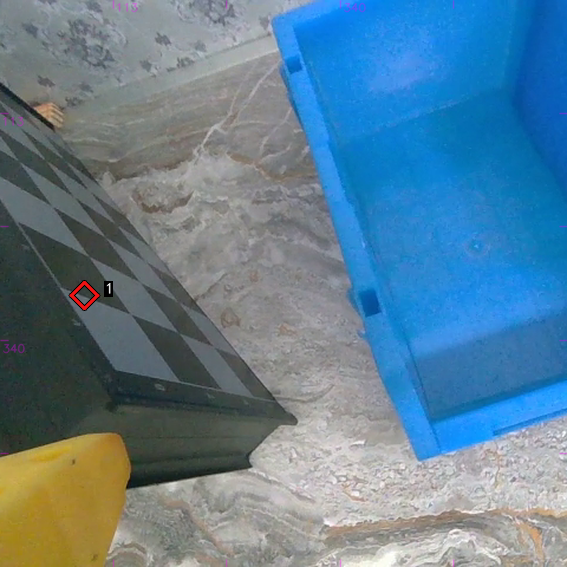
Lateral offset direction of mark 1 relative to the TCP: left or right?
left
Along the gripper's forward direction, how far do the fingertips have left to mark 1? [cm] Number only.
8.5
